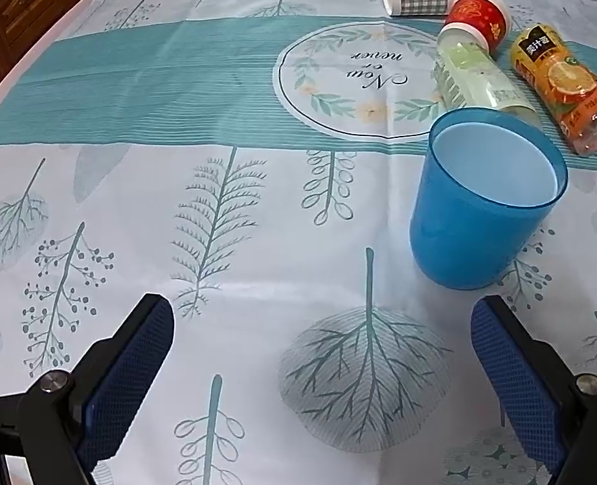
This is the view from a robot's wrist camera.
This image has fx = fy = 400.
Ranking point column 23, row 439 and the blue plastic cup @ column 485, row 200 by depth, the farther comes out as the blue plastic cup @ column 485, row 200.
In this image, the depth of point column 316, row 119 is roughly 0.330m.
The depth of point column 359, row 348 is 0.228m.
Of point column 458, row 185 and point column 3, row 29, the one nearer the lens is point column 458, row 185.
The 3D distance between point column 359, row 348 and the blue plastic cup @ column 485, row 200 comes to 0.116m.
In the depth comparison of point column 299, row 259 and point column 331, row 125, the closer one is point column 299, row 259.
